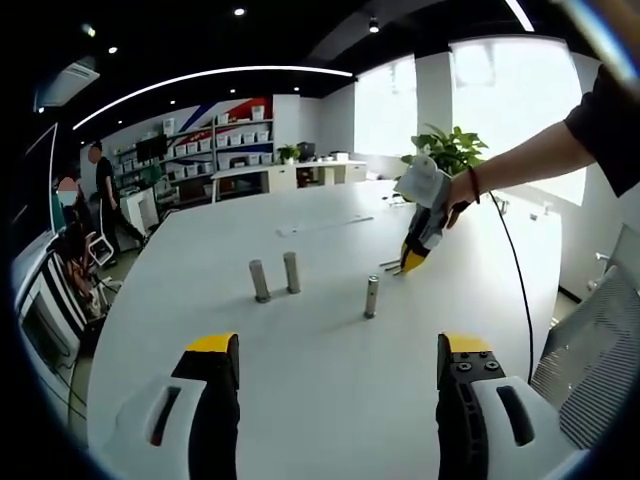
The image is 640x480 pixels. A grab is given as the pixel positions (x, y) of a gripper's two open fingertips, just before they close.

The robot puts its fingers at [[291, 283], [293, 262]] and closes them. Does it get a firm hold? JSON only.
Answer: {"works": true}

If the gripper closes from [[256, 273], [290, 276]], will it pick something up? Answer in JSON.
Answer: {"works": false, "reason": "finger_hits_object"}

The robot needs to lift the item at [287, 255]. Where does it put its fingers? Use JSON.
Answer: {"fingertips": [[282, 279], [300, 265]]}

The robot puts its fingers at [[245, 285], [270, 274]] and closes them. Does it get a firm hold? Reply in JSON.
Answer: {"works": true}

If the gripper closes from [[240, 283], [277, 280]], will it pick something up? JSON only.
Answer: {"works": true}

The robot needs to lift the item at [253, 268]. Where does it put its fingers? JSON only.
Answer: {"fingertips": [[246, 283], [271, 277]]}

